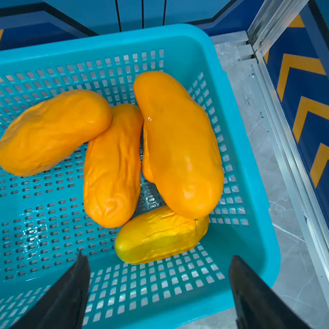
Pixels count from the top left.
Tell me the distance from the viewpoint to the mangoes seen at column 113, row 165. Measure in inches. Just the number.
8.3
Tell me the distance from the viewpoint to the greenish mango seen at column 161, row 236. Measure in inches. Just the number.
8.1
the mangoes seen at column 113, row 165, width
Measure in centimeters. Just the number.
6.6
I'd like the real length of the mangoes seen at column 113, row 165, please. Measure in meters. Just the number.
0.142
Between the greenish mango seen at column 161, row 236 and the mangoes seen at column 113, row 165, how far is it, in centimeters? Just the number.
9.2
